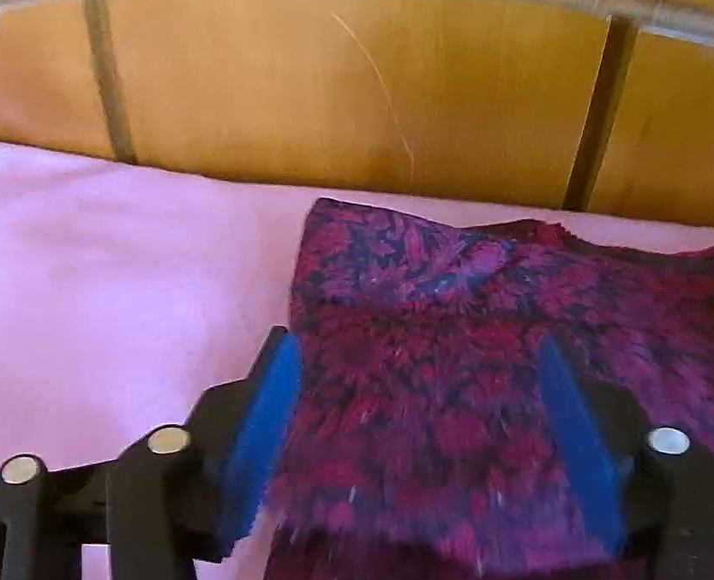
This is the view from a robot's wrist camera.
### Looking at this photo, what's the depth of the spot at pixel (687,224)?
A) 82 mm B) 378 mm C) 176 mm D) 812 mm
B) 378 mm

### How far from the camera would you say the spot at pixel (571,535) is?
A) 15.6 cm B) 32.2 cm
A) 15.6 cm

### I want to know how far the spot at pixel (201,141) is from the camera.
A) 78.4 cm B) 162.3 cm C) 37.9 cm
C) 37.9 cm

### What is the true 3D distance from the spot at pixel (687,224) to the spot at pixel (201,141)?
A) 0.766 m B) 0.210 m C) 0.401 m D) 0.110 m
C) 0.401 m

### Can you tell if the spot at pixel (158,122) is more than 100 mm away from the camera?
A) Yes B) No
A) Yes

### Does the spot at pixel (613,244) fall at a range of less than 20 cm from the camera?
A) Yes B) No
B) No

